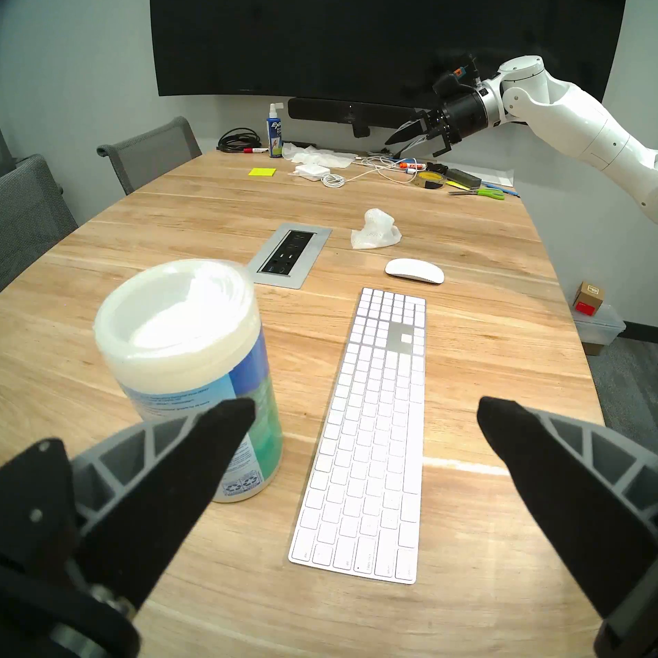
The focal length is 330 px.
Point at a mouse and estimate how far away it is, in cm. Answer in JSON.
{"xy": [404, 267], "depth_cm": 64.0}
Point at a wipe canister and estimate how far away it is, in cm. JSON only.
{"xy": [177, 331], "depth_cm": 19.4}
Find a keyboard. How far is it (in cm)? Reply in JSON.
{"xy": [361, 502], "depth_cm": 31.4}
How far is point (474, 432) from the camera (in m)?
0.39
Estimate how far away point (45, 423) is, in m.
0.34
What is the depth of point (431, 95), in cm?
105.1
